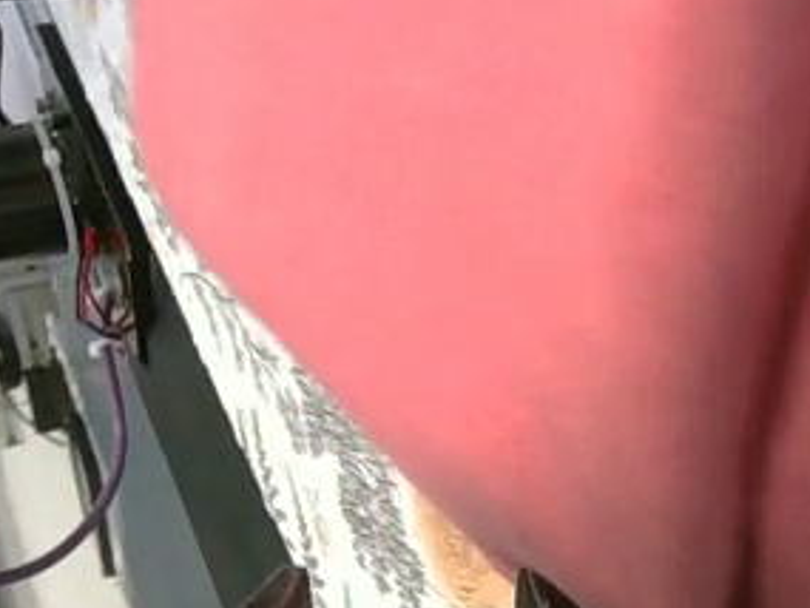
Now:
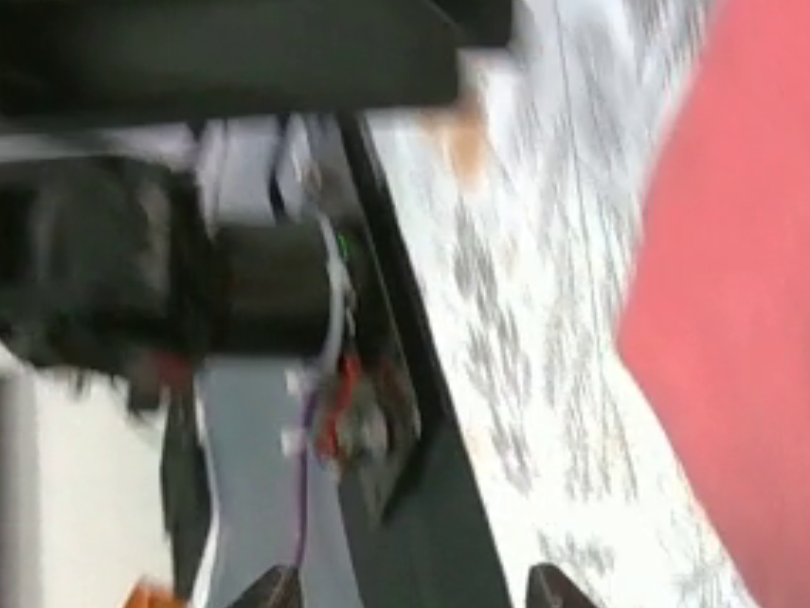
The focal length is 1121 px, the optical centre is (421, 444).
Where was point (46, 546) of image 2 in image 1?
out of view
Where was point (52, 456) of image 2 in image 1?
[33, 534]
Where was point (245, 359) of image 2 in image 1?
out of view
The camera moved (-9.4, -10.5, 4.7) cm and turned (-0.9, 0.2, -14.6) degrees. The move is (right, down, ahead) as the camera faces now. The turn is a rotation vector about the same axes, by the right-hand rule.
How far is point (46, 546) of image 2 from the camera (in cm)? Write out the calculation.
In image 1: out of view, so can't triangulate
Depth by eye ≈ 269.2 cm
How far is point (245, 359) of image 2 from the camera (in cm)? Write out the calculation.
In image 1: out of view, so can't triangulate
Depth by eye ≈ 46.1 cm
